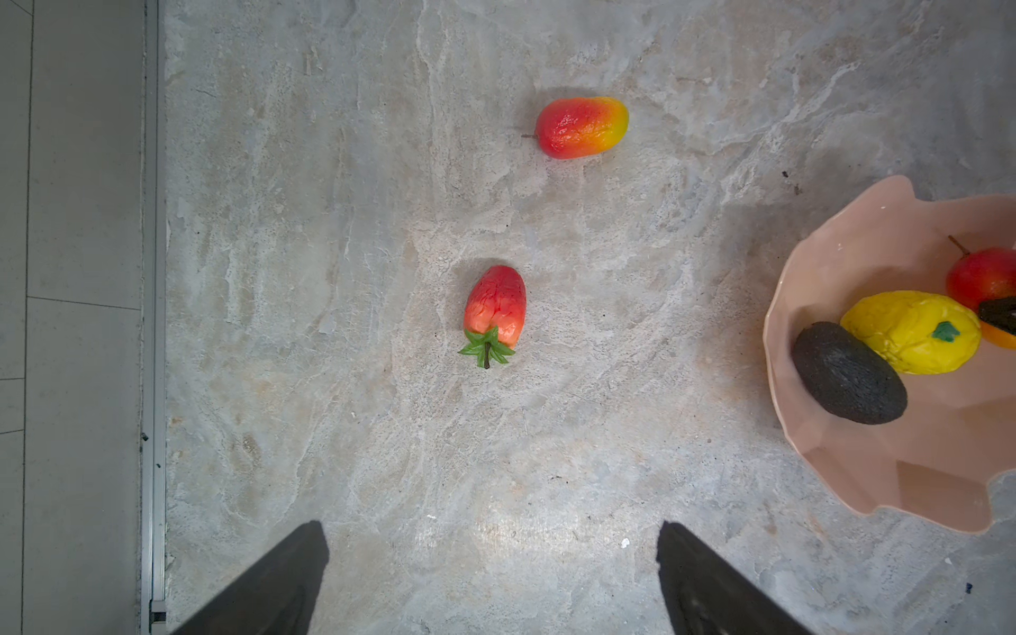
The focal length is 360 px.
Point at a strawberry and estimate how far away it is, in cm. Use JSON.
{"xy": [495, 305], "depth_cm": 28.3}
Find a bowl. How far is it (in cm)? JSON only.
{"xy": [859, 245], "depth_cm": 32.6}
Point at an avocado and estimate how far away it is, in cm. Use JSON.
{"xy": [852, 380], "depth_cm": 29.5}
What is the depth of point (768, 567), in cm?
32.5
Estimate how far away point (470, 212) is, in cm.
32.5
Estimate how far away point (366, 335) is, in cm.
31.9
